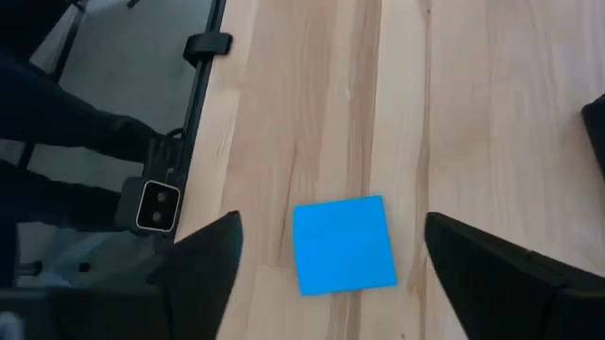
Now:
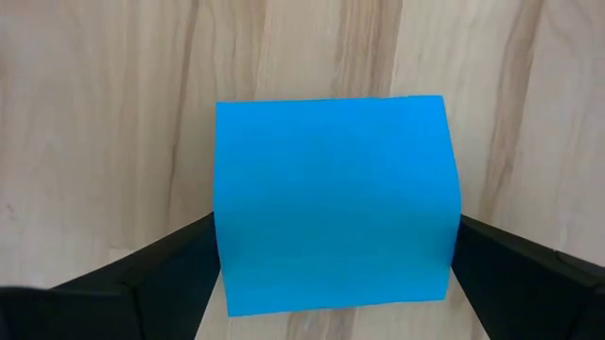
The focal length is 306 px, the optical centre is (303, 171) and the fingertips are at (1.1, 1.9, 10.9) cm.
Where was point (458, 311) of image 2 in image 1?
[411, 294]
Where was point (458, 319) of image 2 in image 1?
[411, 298]
